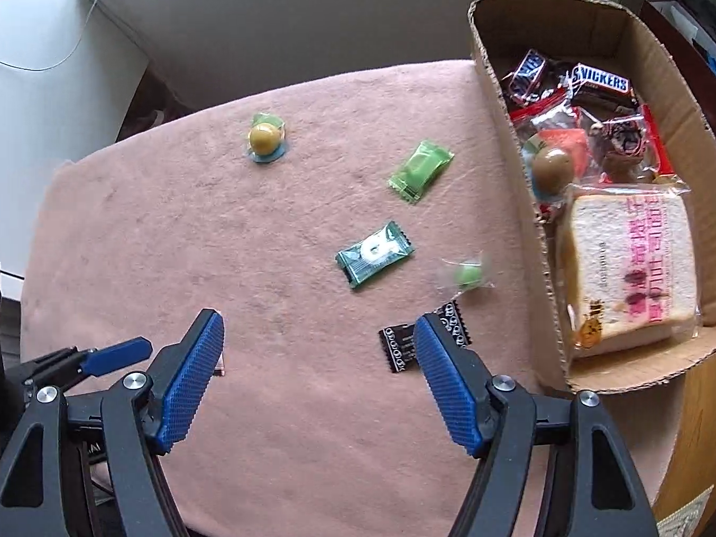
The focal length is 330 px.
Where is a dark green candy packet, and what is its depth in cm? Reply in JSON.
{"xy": [388, 244], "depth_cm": 20.7}
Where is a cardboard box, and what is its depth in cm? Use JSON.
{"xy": [539, 27], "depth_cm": 18.2}
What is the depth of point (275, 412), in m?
0.199
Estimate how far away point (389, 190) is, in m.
0.224
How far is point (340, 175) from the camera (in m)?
0.241
